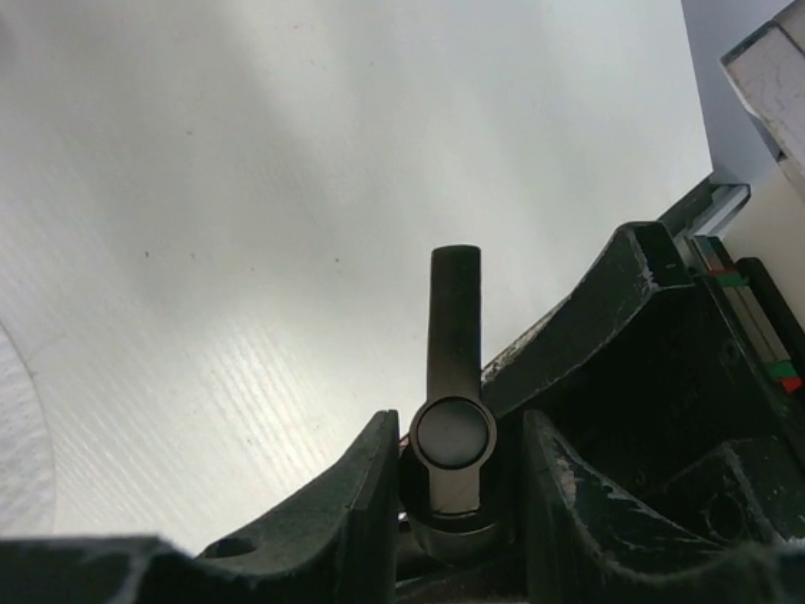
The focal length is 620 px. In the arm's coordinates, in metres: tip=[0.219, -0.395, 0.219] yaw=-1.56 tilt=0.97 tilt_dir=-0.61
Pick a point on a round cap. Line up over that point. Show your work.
Round cap: at (456, 429)
Going straight down, the gripper lands at: (464, 421)
Gap right in the image ≈ -0.013 m
Gap up in the image ≈ 0.003 m
Image right, in the arm's axes = (cos(yaw), sin(yaw)) = (cos(-1.56), sin(-1.56)) = (0.011, -1.000)
Image up, in the arm's axes = (-sin(yaw), cos(yaw)) = (1.000, 0.011)
Move = gap right × image right + gap up × image up = -0.013 × (0.011, -1.000) + 0.003 × (1.000, 0.011) = (0.003, 0.013) m
Goal = tip + move = (0.219, -0.395) + (0.003, 0.013) = (0.222, -0.382) m
Length of the move = √(0.003² + 0.013²) = 0.013 m
Lined up before the move (within 0.02 m)? 0.013 < 0.02, so yes
